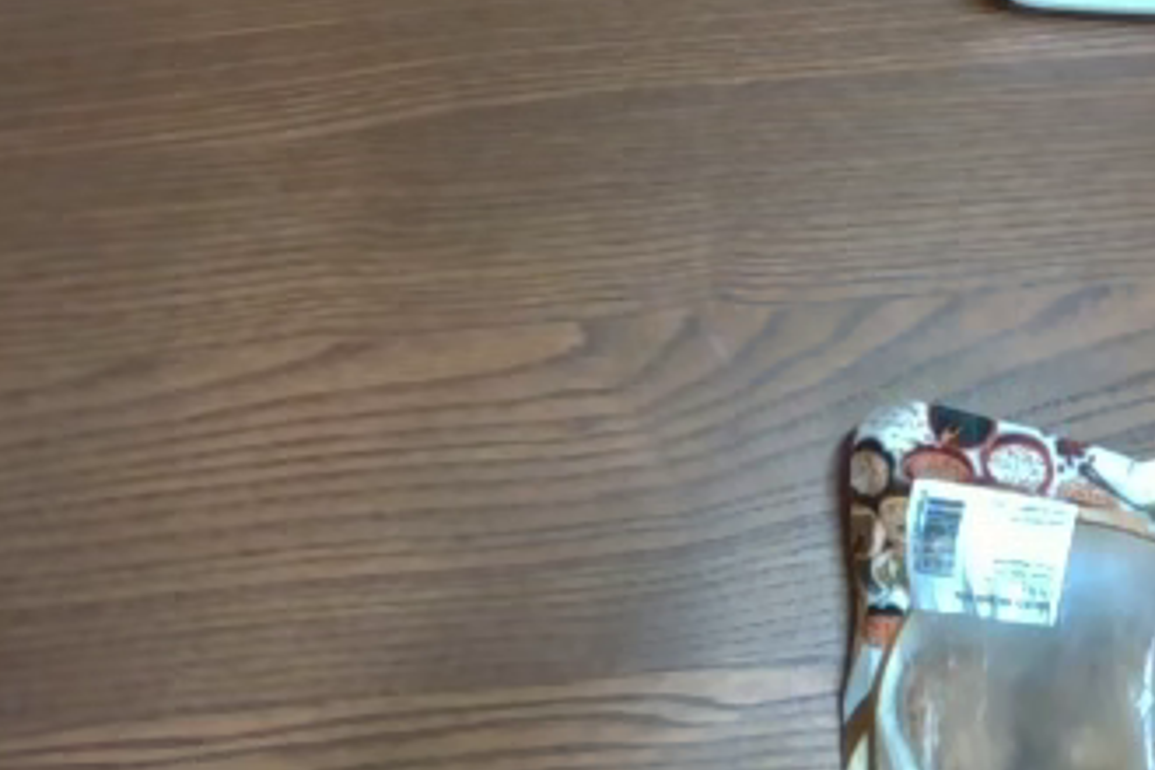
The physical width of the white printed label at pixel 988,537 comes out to 46 mm.
